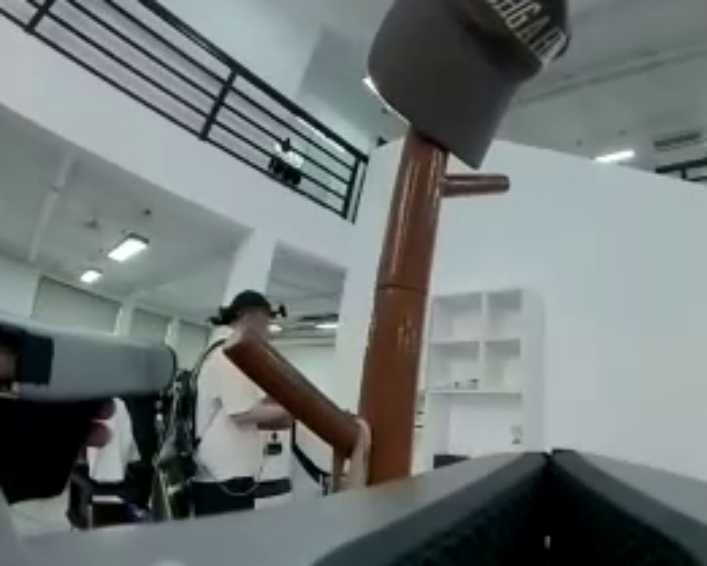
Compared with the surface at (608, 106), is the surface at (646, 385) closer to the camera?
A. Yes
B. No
A
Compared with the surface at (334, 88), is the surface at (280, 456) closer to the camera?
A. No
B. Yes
B
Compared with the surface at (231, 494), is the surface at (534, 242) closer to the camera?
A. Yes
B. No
B
